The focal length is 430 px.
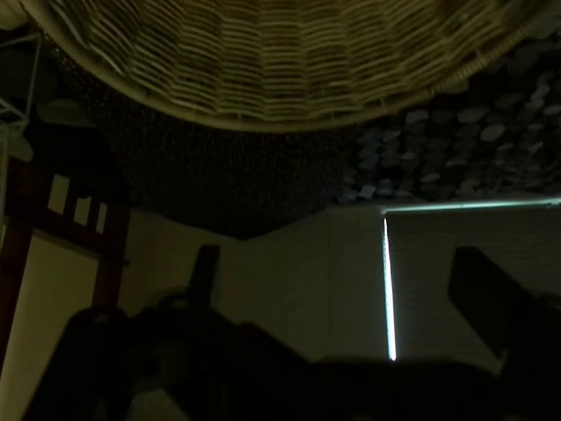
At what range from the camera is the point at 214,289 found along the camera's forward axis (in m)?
0.137

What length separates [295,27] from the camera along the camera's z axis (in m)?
0.358

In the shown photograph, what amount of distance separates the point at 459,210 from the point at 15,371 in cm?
137.4

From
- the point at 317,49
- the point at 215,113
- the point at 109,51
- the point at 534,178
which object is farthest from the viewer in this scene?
the point at 534,178

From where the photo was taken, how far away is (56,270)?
127.6cm

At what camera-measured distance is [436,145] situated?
89.8 cm

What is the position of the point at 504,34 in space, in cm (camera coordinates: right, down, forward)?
(14.2, -11.2, 28.2)

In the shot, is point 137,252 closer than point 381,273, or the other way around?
point 381,273

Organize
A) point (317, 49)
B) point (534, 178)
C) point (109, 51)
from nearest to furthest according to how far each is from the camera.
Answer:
point (109, 51)
point (317, 49)
point (534, 178)

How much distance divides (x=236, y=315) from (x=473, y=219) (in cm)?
72.5

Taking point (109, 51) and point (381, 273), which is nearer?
point (109, 51)

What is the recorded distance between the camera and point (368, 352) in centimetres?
117.9

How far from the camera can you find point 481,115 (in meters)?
0.784

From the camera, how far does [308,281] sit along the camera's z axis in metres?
1.254

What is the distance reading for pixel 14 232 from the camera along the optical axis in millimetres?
1017

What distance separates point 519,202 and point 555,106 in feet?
1.635

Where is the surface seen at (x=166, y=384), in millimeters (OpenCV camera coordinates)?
(-31, 47, 113)

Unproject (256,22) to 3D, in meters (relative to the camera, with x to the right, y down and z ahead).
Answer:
(-0.020, -0.155, 0.353)

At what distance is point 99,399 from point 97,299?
132.7cm

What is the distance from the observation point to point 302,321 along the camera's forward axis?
1.229 m

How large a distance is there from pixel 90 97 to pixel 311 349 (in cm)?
91.9

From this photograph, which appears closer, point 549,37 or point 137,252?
point 549,37

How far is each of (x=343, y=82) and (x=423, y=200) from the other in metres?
0.929
